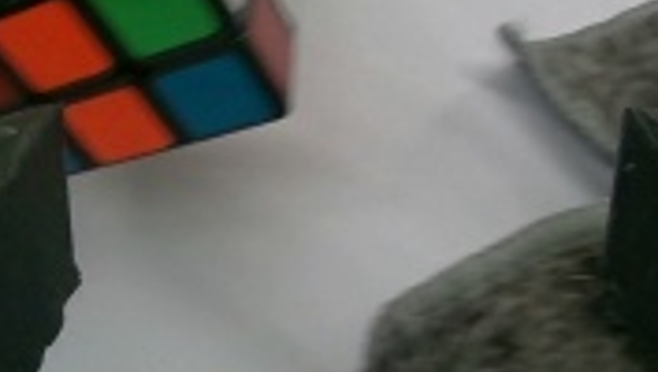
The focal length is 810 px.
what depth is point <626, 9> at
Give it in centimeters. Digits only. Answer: 21.1
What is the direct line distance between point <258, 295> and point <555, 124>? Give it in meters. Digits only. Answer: 0.079
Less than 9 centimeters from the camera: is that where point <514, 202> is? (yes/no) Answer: No
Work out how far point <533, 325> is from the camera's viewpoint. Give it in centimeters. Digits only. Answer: 13.7
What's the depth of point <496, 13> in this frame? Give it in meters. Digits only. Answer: 0.214
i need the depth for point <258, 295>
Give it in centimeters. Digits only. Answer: 16.7
